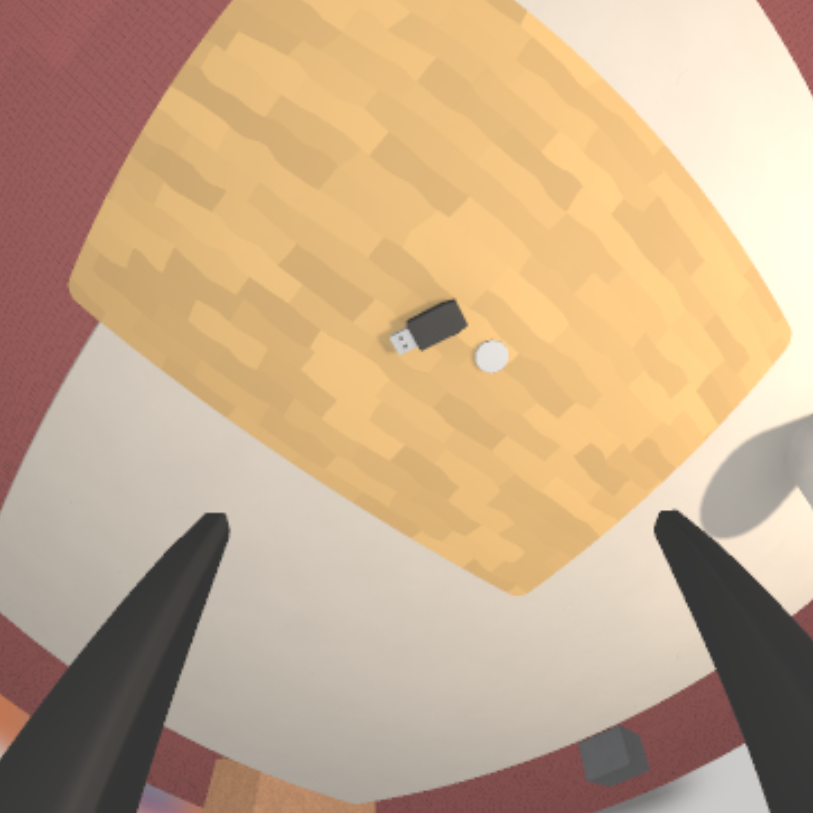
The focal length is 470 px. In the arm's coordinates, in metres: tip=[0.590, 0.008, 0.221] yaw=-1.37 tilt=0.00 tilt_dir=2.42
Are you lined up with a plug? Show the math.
Plug: pixel (428, 328)
Where the gripper would land: (422, 299)
Offset right in the picture ≈ 0.003 m
Offset up in the picture ≈ -0.015 m
Picture right, in the arm's axes = (cos(yaw), sin(yaw)) = (cos(-1.37), sin(-1.37)) = (0.199, -0.980)
Picture up, in the arm's axes = (-sin(yaw), cos(yaw)) = (0.980, 0.199)
Move = offset right × picture right + offset up × picture up = 0.003 × (0.199, -0.980) + (-0.015) × (0.980, 0.199) = (-0.014, -0.006) m
Target = tip + move = (0.590, 0.008) + (-0.014, -0.006) = (0.576, 0.002) m
Length of the move = √((-0.014)² + (-0.006)²) = 0.015 m
Lined up (within 0.02 m)? 0.015 < 0.02, so yes
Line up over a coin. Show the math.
Coin: pixel (491, 357)
Where the gripper would land: (422, 299)
Offset right in the picture ≈ 0.040 m
Offset up in the picture ≈ -0.033 m
Picture right, in the arm's axes = (cos(yaw), sin(yaw)) = (cos(-1.37), sin(-1.37)) = (0.199, -0.980)
Picture up, in the arm's axes = (-sin(yaw), cos(yaw)) = (0.980, 0.199)
Move = offset right × picture right + offset up × picture up = 0.040 × (0.199, -0.980) + (-0.033) × (0.980, 0.199) = (-0.024, -0.046) m
Target = tip + move = (0.590, 0.008) + (-0.024, -0.046) = (0.566, -0.038) m
Length of the move = √((-0.024)² + (-0.046)²) = 0.052 m
Already lined up (within 0.02 m)? 0.052 ≥ 0.02, so no
